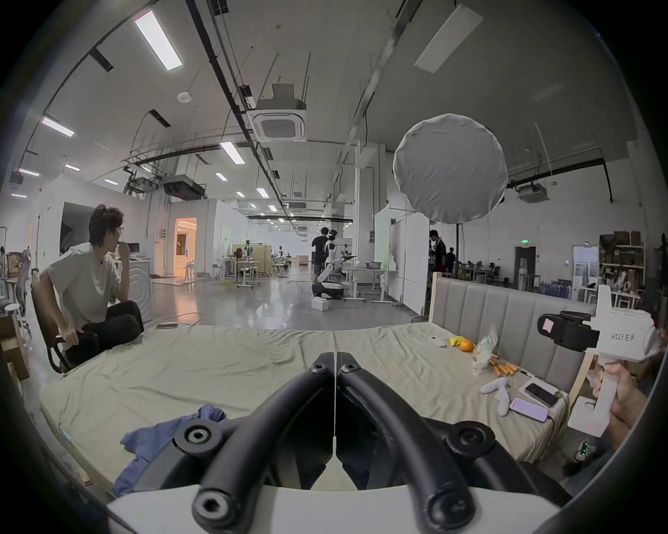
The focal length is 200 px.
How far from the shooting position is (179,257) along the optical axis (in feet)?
19.60

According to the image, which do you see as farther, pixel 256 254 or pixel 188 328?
pixel 256 254

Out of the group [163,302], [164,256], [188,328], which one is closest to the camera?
[188,328]

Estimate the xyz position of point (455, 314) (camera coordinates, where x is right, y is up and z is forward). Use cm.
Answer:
(78.3, -30.3, 111.3)

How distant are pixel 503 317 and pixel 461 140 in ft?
3.54

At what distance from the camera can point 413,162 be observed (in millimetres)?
1210

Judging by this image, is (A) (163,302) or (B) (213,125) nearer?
(A) (163,302)

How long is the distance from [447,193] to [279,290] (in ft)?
15.78

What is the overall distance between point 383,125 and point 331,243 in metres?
4.40

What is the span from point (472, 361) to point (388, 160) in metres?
7.82

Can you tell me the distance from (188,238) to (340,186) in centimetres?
634.5

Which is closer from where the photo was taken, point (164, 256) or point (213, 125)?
point (213, 125)

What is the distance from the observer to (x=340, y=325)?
2.75 m

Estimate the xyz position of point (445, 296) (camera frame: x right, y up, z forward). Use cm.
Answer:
(77.1, -20.1, 122.8)

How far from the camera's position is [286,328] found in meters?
2.61

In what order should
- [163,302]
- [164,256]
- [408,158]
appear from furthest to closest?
1. [164,256]
2. [163,302]
3. [408,158]

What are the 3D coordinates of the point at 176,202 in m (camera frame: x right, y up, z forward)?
(-6.122, 2.542, 5.806)

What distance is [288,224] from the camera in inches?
303.48

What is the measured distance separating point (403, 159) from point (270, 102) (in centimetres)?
284.4

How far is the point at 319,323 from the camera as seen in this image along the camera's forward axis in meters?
2.85

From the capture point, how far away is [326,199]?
8225 mm

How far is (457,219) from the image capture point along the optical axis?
1.33 m

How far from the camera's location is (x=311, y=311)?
3481 mm
